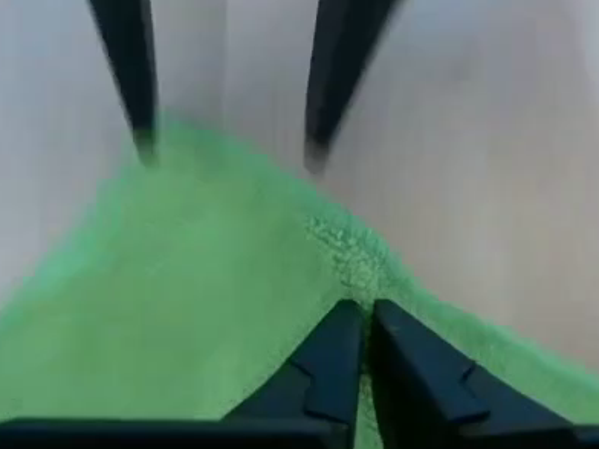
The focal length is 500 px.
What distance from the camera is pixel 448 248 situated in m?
0.155

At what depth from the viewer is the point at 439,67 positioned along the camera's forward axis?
0.177 m

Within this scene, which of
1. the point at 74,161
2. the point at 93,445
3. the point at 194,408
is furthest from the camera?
the point at 74,161

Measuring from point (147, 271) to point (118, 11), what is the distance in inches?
2.82

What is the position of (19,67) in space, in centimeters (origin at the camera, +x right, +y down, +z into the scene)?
(-9.3, -5.2, 16.9)

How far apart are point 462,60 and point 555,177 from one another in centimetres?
5.4

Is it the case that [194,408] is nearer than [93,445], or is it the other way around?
[93,445]

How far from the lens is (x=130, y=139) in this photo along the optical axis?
16.3 cm

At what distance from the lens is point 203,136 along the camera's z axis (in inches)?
6.47

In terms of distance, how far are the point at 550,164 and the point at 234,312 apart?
11.7 centimetres

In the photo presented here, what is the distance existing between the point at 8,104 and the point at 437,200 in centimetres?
14.4

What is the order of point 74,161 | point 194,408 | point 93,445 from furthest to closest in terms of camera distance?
point 74,161 > point 194,408 > point 93,445

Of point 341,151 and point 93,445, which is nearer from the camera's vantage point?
point 93,445

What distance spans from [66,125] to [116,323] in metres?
0.067

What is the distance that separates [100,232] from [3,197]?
0.032m

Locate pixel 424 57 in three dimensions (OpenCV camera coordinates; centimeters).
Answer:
(4.5, -6.0, 17.8)

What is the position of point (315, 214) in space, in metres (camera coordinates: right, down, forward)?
(0.005, -0.003, 0.157)

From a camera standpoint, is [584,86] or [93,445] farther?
[584,86]

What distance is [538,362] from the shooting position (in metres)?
0.145

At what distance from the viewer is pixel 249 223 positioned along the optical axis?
0.509 ft

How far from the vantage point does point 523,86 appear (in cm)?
17.6

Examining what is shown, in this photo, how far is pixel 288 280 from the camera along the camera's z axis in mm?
150

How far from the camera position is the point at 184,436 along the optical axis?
0.035 m
